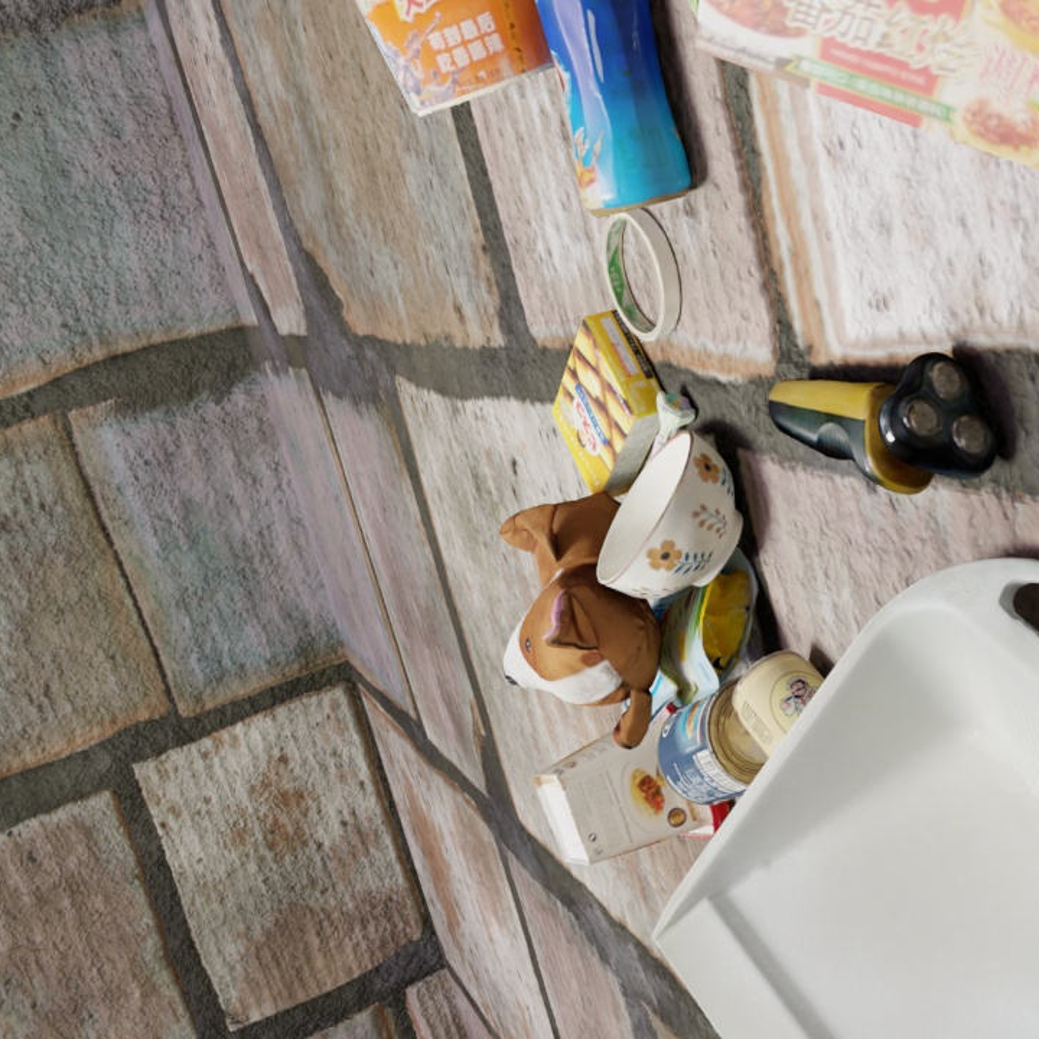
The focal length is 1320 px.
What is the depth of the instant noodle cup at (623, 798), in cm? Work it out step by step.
Opposite edges: (560, 857), (706, 804)
Real size ≈ 12.5 cm
Size in the image = √((706 - 560)² + (857 - 804)²) = 155 px
Distance = focal length · real size / size in the image = 1320 · 12.5 / 155 = 106.5 cm
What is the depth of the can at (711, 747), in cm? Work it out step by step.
Opposite edges: (692, 704), (728, 801)
Real size ≈ 7.1 cm
Size in the image = √((728 - 692)² + (801 - 704)²) = 103 px
Distance = focal length · real size / size in the image = 1320 · 7.1 / 103 = 91.0 cm
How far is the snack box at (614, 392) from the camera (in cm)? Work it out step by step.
Opposite edges: (633, 335), (585, 488)
Real size ≈ 11.7 cm
Size in the image = √((633 - 585)² + (488 - 335)²) = 160 px
Distance = focal length · real size / size in the image = 1320 · 11.7 / 160 = 96.5 cm
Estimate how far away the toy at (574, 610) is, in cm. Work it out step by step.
Opposite edges: (607, 495), (616, 743)
Real size ≈ 17.3 cm
Size in the image = √((616 - 607)² + (743 - 495)²) = 248 px
Distance = focal length · real size / size in the image = 1320 · 17.3 / 248 = 92.1 cm
